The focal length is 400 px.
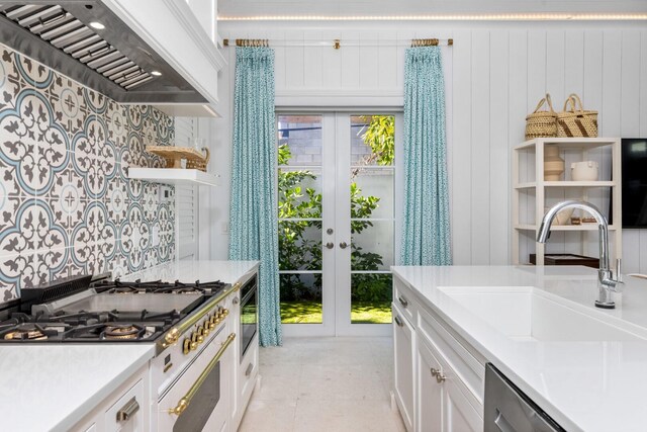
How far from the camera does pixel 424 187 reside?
359 cm

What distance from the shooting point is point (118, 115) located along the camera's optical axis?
2117 mm

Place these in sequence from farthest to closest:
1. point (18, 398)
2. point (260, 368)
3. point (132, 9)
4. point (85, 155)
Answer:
point (260, 368)
point (85, 155)
point (132, 9)
point (18, 398)

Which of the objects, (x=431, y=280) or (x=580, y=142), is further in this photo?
(x=580, y=142)

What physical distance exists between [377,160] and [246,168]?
1.23m

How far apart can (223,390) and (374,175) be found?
249 cm

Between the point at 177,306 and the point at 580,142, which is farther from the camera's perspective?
the point at 580,142

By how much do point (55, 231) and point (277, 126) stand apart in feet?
8.15

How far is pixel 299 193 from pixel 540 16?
2.66 metres

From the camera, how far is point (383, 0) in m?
3.38

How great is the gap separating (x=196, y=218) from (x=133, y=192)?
1.36 metres

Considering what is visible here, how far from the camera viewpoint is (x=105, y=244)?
1988mm

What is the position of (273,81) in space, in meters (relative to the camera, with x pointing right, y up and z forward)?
(-0.45, 1.20, 3.61)

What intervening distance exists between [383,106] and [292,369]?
2.39 meters

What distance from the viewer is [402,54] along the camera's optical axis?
3.66 m

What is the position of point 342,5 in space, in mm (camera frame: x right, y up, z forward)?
(159, 1790, 3432)

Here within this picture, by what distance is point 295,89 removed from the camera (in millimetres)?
3654

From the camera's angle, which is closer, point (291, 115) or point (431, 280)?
point (431, 280)

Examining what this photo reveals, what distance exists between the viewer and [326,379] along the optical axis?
2.91m

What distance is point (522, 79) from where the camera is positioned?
3.66 m

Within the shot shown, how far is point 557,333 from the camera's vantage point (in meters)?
1.54

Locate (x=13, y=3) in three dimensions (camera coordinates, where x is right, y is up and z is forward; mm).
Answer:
(-841, 576, 1094)

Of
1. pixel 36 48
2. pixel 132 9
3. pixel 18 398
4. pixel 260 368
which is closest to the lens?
pixel 18 398
